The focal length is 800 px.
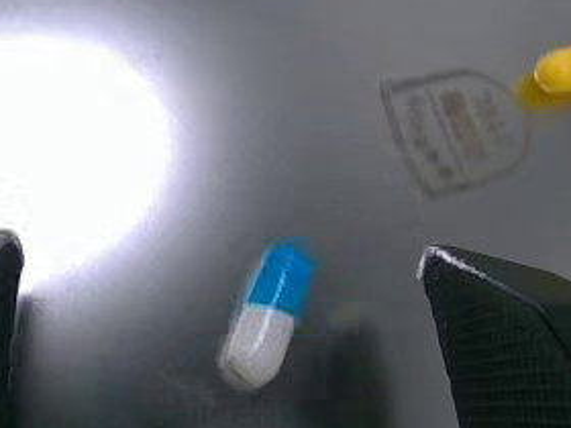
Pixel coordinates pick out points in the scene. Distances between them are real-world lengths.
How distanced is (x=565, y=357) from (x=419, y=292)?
0.165 ft

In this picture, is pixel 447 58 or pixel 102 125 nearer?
pixel 102 125

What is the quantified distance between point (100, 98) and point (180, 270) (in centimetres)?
3.0

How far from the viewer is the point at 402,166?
0.131 metres

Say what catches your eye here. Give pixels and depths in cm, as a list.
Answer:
- capsule (262,318): 11.5 cm

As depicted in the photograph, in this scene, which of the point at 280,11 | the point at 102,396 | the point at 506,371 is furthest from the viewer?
the point at 280,11

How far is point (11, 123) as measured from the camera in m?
0.116

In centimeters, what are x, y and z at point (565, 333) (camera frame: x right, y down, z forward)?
(2.5, 1.1, 7.6)

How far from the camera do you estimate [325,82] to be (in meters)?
0.133

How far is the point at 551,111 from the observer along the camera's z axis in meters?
0.142

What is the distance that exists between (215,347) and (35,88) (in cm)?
4.8

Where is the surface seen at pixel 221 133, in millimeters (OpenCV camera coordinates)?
(-10, -12, 124)

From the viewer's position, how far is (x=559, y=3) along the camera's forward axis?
0.494 ft

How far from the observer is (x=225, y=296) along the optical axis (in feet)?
0.379

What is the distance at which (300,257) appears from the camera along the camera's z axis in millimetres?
119

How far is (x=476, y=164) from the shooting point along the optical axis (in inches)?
5.30

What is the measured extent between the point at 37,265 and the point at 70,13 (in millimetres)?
43

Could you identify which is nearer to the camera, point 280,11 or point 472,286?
point 472,286
